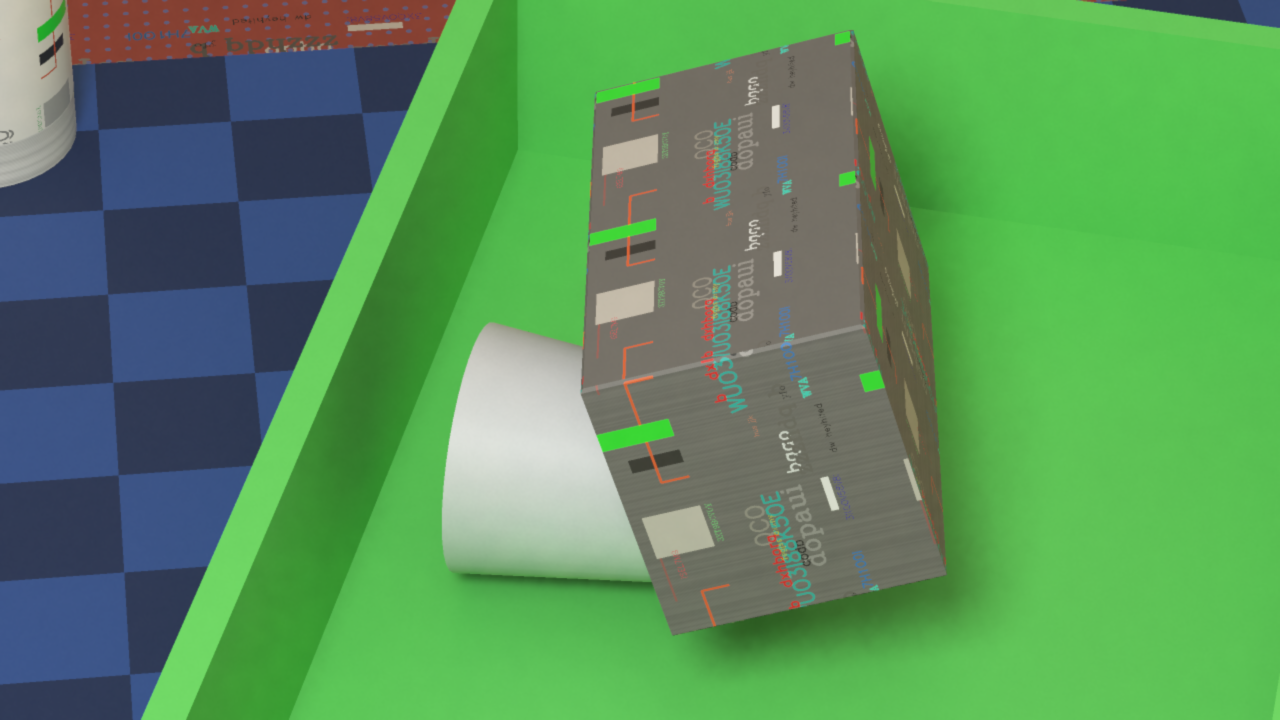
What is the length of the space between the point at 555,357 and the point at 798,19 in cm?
16.5

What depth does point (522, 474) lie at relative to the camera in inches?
44.40

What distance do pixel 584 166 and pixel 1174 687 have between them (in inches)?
10.32

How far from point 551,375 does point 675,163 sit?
6.8 cm

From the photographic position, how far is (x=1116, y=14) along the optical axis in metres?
1.244

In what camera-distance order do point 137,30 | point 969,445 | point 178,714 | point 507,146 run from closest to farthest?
point 178,714 → point 969,445 → point 507,146 → point 137,30

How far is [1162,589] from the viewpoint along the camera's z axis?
117.1 centimetres

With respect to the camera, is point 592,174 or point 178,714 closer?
point 178,714

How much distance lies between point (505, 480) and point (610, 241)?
7.7 cm

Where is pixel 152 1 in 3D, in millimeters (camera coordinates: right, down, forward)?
(-315, -232, 2925)

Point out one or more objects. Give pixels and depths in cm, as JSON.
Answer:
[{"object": "box", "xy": [761, 336], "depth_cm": 103.6}]

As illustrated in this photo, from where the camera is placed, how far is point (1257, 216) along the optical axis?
1270 millimetres

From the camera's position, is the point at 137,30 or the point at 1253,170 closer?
the point at 1253,170

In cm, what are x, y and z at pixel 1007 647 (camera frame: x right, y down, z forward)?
(9.4, 7.3, 115.3)

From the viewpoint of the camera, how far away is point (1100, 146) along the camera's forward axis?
1266mm

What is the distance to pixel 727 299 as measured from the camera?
3.453ft

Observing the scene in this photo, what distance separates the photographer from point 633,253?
1079 mm

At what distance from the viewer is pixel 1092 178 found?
50.15 inches
